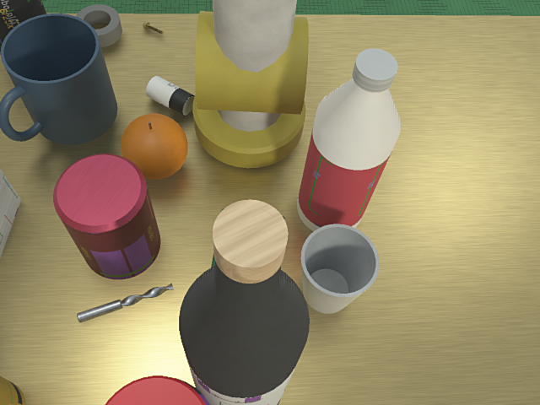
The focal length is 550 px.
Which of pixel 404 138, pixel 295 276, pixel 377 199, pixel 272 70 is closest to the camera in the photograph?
pixel 272 70

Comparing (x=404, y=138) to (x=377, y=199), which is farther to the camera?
(x=404, y=138)

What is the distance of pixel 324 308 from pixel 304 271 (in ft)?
0.20

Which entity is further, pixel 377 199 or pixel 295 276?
pixel 377 199

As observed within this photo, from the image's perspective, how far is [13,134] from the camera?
53.6 cm

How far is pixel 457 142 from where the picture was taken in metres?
0.62

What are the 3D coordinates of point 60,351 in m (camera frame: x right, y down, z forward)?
(-0.185, 0.132, 0.482)

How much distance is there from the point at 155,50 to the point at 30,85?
19.2cm

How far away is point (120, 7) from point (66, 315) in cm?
127.4

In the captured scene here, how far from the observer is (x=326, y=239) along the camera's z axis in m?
0.49

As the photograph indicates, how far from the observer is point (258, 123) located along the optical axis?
0.56 m

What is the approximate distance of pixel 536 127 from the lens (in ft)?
2.10

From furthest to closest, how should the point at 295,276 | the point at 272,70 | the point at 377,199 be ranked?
the point at 377,199, the point at 295,276, the point at 272,70

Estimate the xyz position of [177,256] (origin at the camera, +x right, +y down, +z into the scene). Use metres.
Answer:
(-0.090, 0.053, 0.533)

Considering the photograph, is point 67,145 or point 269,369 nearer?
point 269,369

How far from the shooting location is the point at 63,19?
550 mm

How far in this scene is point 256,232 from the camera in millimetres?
217

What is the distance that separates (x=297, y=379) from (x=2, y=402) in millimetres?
237

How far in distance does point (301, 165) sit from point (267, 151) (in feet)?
0.17

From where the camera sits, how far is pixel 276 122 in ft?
1.89

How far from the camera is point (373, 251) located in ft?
1.53

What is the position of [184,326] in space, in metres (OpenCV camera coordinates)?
(-0.048, 0.069, 0.304)

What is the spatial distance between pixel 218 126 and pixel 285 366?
1.062ft
